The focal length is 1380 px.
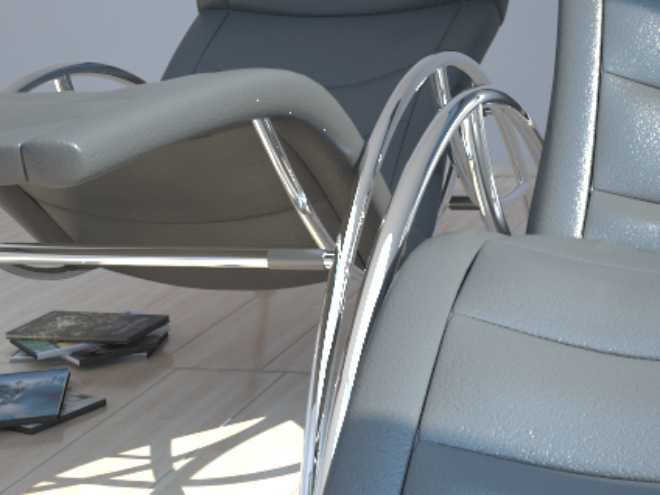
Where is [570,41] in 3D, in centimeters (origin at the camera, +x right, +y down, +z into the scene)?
(39, -33, 220)

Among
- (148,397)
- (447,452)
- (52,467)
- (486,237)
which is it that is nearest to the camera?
(447,452)

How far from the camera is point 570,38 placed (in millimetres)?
2208

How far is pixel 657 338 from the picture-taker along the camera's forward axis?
4.30 feet

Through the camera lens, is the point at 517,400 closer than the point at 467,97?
Yes

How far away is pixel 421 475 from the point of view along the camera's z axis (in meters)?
1.18

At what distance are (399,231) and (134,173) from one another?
76cm

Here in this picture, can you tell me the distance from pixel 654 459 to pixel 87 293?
2.72 metres

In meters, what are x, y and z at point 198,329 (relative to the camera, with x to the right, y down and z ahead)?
(-0.31, 0.19, 3.31)

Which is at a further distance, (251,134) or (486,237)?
(251,134)

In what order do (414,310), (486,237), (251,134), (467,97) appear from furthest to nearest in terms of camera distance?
1. (251,134)
2. (467,97)
3. (486,237)
4. (414,310)

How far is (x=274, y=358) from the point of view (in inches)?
119

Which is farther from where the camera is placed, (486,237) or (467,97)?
(467,97)

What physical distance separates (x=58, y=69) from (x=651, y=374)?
1750mm

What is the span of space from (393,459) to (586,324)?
27 cm

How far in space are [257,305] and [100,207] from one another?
3.74 ft

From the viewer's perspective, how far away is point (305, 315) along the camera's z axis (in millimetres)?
3358

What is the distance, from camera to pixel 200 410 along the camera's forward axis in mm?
2726

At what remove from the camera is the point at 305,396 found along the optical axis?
276cm

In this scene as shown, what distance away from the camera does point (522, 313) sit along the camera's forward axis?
4.44 ft

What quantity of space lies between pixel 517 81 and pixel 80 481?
2.95 metres

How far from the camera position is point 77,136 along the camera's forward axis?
150 centimetres

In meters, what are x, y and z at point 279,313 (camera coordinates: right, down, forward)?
(-0.12, 0.16, 3.39)
